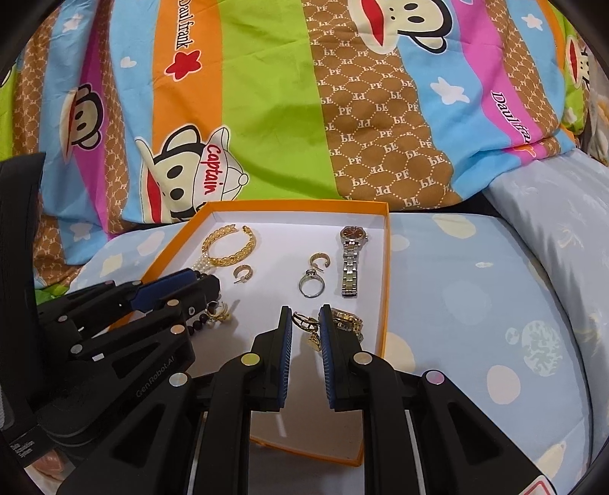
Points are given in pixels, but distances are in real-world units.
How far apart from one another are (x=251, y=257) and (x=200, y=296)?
0.306 feet

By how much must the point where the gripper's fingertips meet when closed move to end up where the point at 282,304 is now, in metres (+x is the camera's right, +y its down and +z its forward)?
(-0.019, 0.001, 0.051)

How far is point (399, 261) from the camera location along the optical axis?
0.191 meters

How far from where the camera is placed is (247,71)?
27.3 cm

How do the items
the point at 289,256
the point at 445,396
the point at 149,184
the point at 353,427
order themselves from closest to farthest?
1. the point at 445,396
2. the point at 353,427
3. the point at 289,256
4. the point at 149,184

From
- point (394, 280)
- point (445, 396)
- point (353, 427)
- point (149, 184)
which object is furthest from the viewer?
point (149, 184)

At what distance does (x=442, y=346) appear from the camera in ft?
0.424

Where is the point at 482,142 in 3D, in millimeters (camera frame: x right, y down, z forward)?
(235, -151, 219)

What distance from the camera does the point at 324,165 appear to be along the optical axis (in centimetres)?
29.0

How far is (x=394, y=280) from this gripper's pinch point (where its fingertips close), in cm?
8.6

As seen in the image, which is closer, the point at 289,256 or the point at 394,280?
the point at 394,280

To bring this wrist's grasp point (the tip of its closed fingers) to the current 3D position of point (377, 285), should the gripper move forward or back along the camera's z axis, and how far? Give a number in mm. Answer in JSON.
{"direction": "forward", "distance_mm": 46}

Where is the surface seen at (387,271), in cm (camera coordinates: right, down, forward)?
(5.6, 1.0, 15.3)

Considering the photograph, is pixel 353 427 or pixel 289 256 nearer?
pixel 353 427

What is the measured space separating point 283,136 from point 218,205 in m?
0.131

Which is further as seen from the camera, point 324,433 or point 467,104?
point 467,104

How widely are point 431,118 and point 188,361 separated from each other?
368 mm

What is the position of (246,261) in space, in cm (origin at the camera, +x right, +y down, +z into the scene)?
(-5.6, 0.4, 22.2)

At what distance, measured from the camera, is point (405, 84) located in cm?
24.7

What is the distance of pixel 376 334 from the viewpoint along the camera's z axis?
0.146m

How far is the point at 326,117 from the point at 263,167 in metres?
0.111

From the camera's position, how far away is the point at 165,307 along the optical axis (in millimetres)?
103

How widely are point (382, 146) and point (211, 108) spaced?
0.260 metres

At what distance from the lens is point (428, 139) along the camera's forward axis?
242 millimetres

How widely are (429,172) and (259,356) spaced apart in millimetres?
255

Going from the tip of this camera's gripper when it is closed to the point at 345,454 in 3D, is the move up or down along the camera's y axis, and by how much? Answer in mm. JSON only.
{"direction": "down", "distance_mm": 72}

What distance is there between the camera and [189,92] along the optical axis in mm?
281
